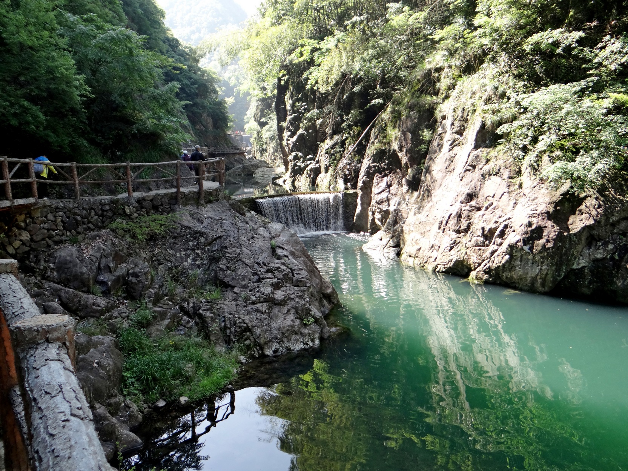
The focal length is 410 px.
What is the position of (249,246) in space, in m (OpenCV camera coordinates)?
(-1.56, 0.26, 9.85)

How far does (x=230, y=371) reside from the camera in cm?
732

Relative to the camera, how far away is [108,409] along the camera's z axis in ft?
18.8

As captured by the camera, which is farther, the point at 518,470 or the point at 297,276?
the point at 297,276

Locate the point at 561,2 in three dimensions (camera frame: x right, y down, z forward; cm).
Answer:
(738, -695, 1222)

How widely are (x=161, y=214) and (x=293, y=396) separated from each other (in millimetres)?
5402

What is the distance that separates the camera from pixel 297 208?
67.5 ft

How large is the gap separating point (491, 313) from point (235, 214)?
7.29 metres

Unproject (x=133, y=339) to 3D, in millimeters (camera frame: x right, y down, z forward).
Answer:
(-3112, 1791, 7059)

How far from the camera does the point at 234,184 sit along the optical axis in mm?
35594

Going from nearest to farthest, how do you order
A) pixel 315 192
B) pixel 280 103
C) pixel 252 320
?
pixel 252 320 → pixel 315 192 → pixel 280 103

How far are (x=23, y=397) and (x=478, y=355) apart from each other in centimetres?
820

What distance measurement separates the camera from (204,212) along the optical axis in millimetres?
10422

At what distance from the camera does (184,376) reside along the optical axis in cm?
685

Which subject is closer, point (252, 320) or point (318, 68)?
point (252, 320)

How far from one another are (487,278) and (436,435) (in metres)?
7.63

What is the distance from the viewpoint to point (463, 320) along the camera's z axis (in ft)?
34.3

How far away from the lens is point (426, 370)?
7965mm

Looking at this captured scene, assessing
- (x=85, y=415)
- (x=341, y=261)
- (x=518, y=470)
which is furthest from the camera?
(x=341, y=261)

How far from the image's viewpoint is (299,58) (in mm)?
28031

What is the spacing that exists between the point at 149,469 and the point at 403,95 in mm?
17361

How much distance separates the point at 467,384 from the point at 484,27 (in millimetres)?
11974

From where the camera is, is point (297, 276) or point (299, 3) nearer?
point (297, 276)
